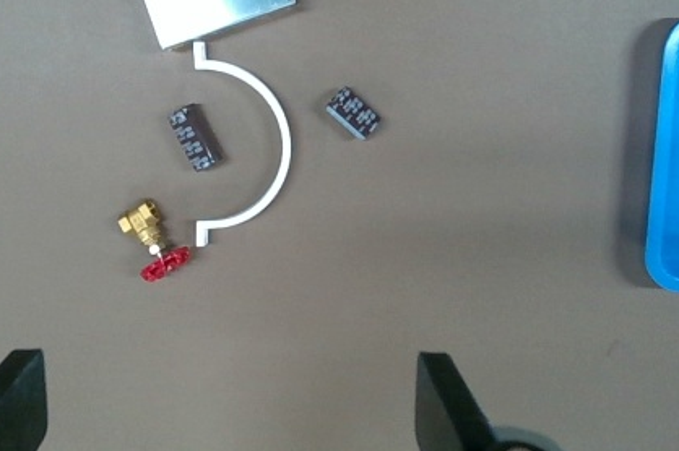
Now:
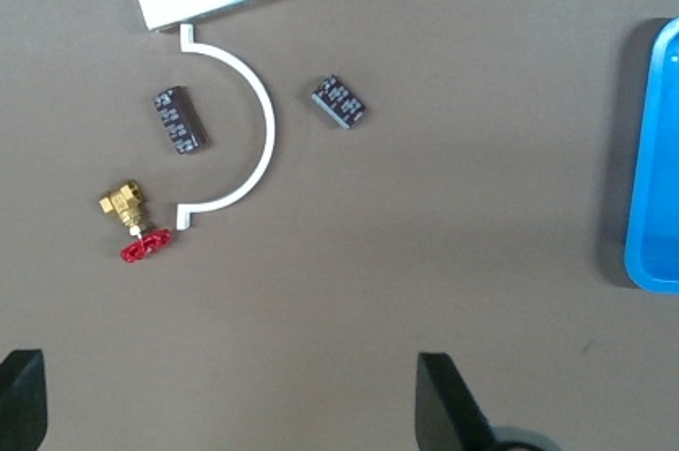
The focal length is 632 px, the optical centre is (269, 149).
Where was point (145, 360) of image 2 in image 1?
[168, 379]
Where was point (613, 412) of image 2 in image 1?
[639, 414]
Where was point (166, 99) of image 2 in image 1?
[181, 117]
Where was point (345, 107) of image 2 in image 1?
[360, 119]
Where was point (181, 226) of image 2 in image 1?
[200, 243]
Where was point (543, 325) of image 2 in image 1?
[566, 328]
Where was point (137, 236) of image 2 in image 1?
[156, 254]
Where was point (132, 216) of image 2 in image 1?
[151, 235]
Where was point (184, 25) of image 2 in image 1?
[196, 42]
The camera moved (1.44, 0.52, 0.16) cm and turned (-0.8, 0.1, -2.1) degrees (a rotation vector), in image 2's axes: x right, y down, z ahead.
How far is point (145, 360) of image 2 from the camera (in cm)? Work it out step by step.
Same point in image 1: (168, 379)
Lens distortion: small
Without the rotation = (168, 379) rotated by (0.8, -0.1, 2.1) degrees = (159, 365)
Parallax in x = 159 - 145 = 14 px
Pixels from centre = 159 - 269 = -110 px
Depth = (focal length · move right - pixels from centre · move ahead) / parallax = (632 · 1.44 - (-110) · 0.16) / 14 = (910.08 - (-17.6)) / 14 = 927.68 / 14 = 66.3 cm
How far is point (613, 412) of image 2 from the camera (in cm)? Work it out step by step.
Same point in image 1: (639, 414)
Lens distortion: small
Without the rotation = (639, 414) rotated by (0.8, -0.1, 2.1) degrees = (626, 417)
Parallax in x = 626 - 613 = 13 px
Pixels from centre = 626 - 269 = 357 px
Depth = (focal length · move right - pixels from centre · move ahead) / parallax = (632 · 1.44 - 357 · 0.16) / 13 = (910.08 - 57.12) / 13 = 852.96 / 13 = 65.6 cm
